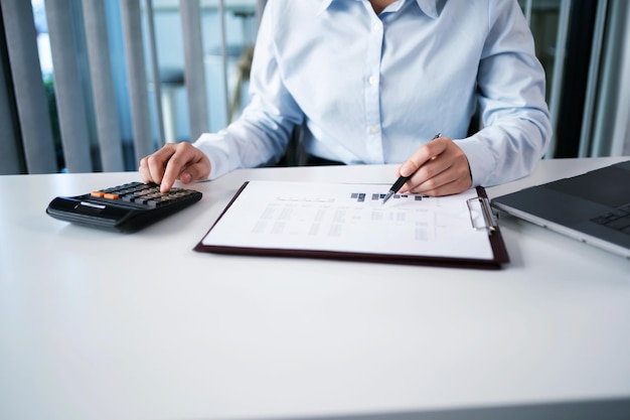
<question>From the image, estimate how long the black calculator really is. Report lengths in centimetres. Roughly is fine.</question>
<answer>17cm.</answer>
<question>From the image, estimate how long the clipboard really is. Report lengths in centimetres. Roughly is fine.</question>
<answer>30cm.</answer>
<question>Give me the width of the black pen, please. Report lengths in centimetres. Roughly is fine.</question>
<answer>1cm.</answer>
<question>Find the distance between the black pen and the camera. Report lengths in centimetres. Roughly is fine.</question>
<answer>93cm.</answer>
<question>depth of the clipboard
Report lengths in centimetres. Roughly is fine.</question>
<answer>85cm.</answer>
